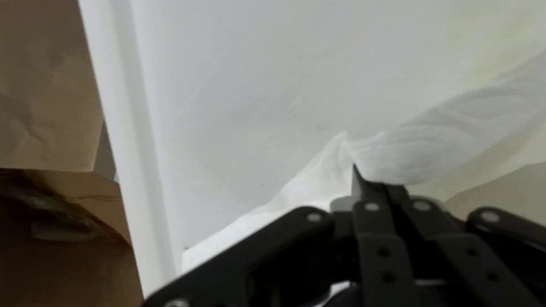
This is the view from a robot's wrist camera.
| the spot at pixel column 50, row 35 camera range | 39 cm |
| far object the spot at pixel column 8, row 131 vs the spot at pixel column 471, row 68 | The spot at pixel column 8, row 131 |
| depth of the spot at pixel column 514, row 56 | 16 cm |
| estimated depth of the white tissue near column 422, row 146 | 15 cm |
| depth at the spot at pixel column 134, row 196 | 21 cm |
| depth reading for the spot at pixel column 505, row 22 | 16 cm |
